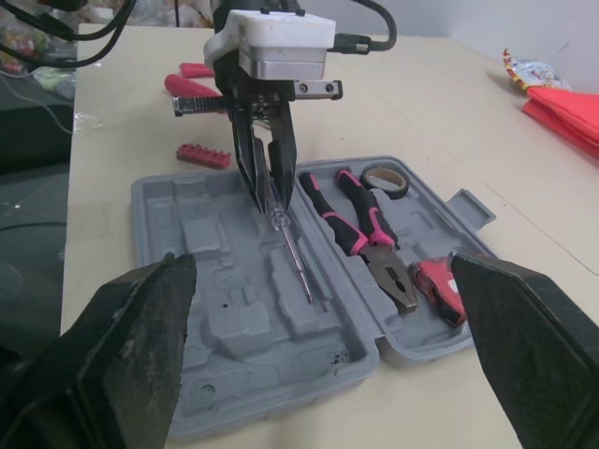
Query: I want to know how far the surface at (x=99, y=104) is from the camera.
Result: 15.4 in, roughly.
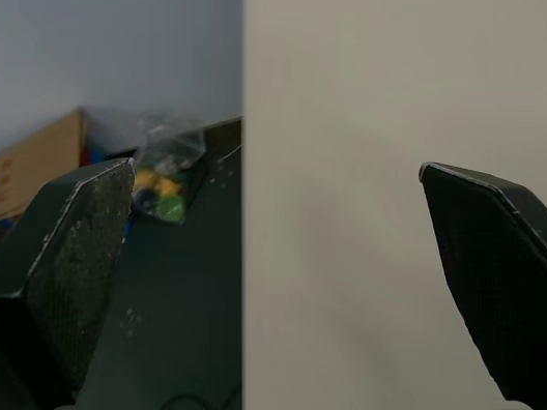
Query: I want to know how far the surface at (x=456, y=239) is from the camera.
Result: 3.4 in, roughly.
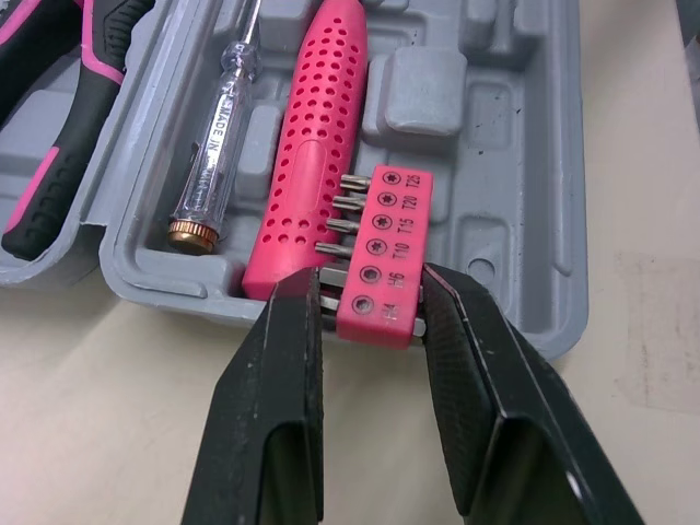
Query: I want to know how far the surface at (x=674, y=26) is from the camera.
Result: 5.8 in, roughly.
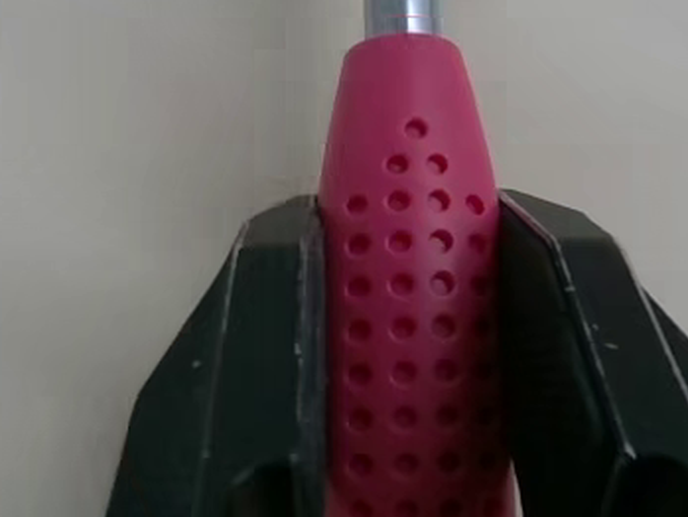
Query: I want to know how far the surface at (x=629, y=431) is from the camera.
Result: 2.2 in, roughly.
